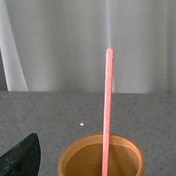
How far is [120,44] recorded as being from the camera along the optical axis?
58.6cm

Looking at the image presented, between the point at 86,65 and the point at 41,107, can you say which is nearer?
the point at 41,107

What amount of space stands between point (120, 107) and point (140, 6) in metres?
0.186

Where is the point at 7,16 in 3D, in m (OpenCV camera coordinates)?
(-0.134, -0.122, 0.584)

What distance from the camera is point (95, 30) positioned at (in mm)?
622

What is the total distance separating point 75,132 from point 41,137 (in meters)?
0.056

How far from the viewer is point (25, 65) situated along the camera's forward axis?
0.649 meters

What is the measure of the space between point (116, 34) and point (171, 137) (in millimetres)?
199

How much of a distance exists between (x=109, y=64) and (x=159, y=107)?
0.929 feet

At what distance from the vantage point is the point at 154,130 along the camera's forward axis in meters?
0.540

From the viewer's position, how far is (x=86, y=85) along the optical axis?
69.5cm

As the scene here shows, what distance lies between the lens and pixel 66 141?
1.792 feet

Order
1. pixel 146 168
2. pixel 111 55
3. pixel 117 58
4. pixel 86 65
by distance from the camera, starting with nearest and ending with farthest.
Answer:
pixel 111 55 → pixel 146 168 → pixel 117 58 → pixel 86 65

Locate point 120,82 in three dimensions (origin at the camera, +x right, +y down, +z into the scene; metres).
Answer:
(0.064, -0.011, 0.636)

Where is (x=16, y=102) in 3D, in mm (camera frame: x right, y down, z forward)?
(-132, 26, 655)

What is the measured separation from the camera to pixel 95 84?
687mm

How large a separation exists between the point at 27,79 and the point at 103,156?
364mm

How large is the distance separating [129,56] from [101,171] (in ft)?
0.927

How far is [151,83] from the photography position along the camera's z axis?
634 millimetres

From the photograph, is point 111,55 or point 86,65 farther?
point 86,65

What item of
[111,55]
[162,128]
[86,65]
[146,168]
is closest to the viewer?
[111,55]

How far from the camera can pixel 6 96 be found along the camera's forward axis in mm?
675
